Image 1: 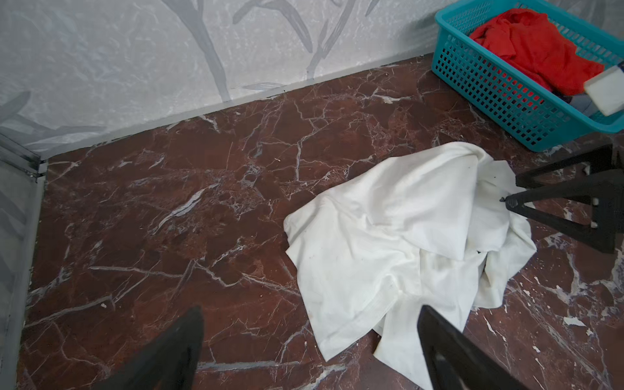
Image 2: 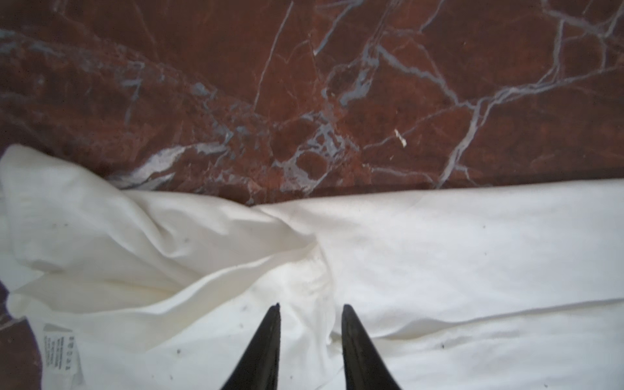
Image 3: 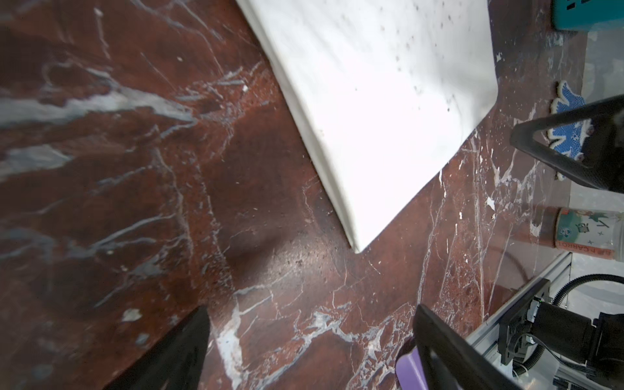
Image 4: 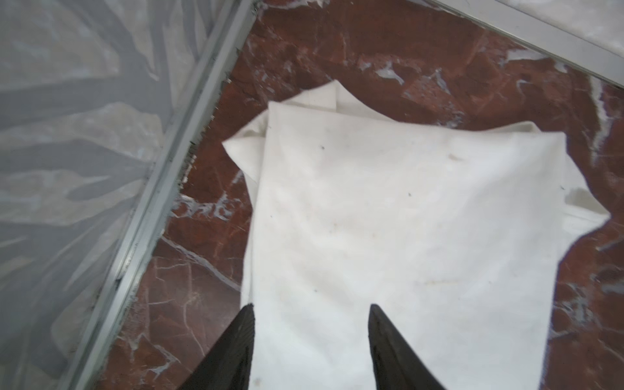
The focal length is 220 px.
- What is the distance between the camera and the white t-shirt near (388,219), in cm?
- 17.3 cm.
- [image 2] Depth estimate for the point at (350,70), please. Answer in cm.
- 13.3 cm.
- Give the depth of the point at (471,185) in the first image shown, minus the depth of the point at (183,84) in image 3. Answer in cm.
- 19.4 cm.
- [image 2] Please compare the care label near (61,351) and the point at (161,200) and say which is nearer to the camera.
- The point at (161,200).
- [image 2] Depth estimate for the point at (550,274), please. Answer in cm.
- 15.9 cm.
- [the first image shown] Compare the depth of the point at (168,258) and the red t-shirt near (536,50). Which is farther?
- The red t-shirt near (536,50).
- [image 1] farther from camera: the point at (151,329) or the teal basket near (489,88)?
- The teal basket near (489,88).
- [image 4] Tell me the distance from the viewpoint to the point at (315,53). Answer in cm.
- 19.3 cm.
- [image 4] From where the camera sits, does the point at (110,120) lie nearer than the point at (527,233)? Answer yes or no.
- No.
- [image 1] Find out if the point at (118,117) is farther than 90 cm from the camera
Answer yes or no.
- No.
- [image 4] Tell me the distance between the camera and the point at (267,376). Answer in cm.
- 17.5 cm.
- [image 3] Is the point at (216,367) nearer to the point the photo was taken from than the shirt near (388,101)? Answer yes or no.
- Yes.
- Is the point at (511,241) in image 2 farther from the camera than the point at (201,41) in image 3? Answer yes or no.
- Yes.
